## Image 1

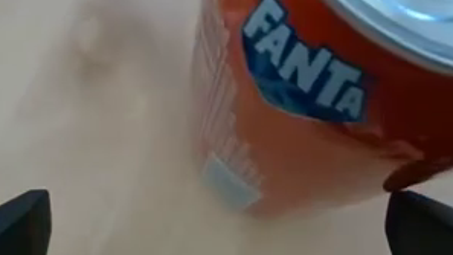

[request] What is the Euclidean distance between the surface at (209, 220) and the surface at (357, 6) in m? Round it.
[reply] 0.12
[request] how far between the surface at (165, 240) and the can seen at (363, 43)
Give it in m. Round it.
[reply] 0.12
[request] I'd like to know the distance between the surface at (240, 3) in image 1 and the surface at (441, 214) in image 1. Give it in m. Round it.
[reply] 0.05
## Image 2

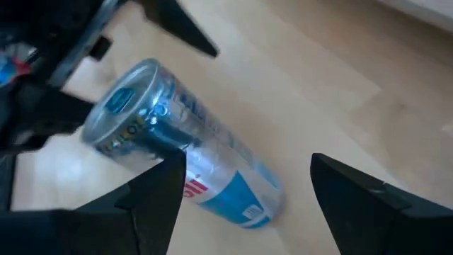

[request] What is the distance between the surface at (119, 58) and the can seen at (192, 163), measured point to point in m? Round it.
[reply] 0.36
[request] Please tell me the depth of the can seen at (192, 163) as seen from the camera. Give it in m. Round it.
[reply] 0.12
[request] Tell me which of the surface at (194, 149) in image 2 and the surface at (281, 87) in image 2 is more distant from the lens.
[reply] surface at (281, 87) in image 2
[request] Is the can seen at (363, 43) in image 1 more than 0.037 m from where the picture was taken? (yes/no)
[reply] Yes
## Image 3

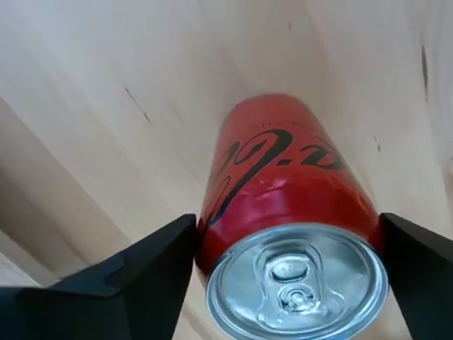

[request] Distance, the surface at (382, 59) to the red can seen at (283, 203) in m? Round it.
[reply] 0.13
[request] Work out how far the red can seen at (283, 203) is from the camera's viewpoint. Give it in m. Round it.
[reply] 0.08
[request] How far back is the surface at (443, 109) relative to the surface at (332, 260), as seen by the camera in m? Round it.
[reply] 0.09
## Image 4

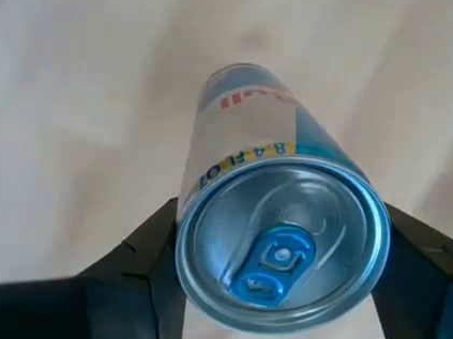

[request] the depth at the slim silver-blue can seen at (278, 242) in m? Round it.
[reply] 0.08
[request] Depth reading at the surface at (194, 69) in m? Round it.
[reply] 0.23
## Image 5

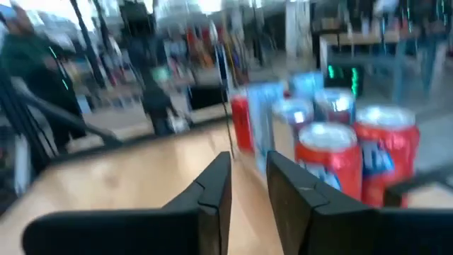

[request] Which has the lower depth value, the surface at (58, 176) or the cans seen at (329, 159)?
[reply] cans seen at (329, 159)
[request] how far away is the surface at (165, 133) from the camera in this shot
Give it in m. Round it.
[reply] 0.75
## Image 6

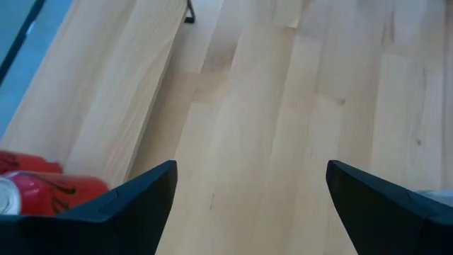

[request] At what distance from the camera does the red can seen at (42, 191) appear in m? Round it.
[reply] 0.19
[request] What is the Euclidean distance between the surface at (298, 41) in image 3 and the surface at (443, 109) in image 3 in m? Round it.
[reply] 0.10
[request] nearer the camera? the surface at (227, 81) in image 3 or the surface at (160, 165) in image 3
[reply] surface at (227, 81) in image 3
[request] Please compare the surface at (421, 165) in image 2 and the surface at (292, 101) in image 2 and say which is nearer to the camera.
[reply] surface at (421, 165) in image 2
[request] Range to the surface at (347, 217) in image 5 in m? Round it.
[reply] 0.05
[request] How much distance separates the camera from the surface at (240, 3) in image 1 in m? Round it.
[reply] 0.08
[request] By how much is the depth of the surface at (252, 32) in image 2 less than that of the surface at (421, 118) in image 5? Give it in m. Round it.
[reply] 2.00
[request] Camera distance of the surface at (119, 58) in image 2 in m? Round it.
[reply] 0.40
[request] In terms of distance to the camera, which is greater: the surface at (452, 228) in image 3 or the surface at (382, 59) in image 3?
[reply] surface at (452, 228) in image 3
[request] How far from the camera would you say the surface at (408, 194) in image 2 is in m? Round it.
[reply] 0.07
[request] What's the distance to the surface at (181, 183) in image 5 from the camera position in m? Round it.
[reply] 0.49
